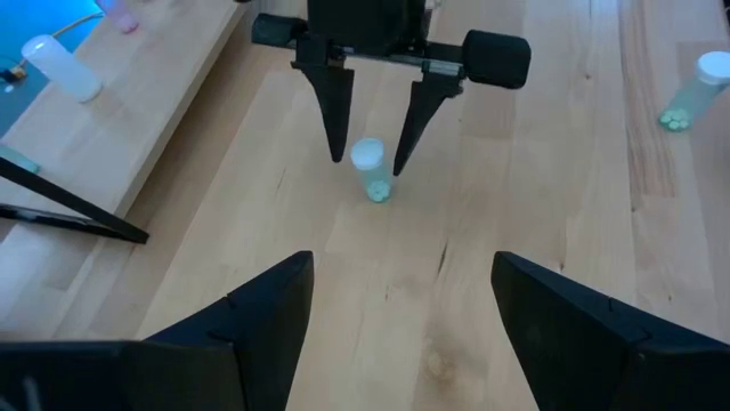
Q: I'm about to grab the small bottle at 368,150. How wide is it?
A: Somewhere near 2.5 centimetres.
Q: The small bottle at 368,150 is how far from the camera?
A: 28.4 centimetres, roughly.
